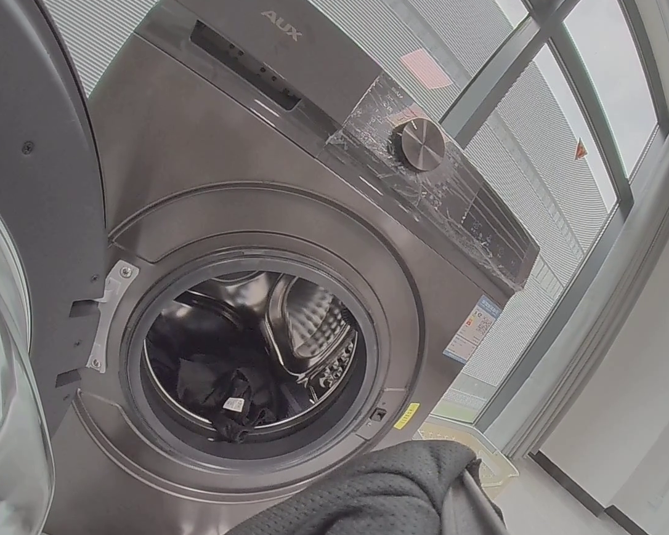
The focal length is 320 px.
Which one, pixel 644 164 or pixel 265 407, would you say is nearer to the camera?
pixel 265 407

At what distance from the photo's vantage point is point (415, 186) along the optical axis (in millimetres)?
348

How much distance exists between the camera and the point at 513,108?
3.929 ft

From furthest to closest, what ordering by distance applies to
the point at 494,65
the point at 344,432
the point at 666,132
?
the point at 666,132, the point at 494,65, the point at 344,432

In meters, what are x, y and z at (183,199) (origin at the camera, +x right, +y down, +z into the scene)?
(-0.146, -0.066, 0.306)

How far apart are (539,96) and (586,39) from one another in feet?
1.70

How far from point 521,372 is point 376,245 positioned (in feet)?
6.51

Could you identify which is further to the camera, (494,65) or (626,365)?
(626,365)

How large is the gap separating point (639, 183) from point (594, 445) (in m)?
1.99

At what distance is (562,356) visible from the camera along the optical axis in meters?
1.58

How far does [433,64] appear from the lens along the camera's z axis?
1.10 meters

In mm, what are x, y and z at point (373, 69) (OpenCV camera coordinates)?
(31, -206, 306)

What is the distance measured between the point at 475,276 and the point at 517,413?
181.8 cm

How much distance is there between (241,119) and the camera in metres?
0.29

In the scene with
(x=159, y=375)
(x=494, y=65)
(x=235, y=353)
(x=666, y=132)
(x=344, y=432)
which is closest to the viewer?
(x=344, y=432)

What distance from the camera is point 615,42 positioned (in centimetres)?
117.9

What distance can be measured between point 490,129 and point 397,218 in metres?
1.14

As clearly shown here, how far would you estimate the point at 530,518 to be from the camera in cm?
106.4

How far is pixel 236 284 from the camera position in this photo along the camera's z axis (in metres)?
0.63

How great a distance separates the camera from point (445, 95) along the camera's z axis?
1.16 metres

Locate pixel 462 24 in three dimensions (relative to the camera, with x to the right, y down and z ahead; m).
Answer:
(0.455, -1.012, 1.063)

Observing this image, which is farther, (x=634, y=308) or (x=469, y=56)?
(x=634, y=308)

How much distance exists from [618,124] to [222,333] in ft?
7.77
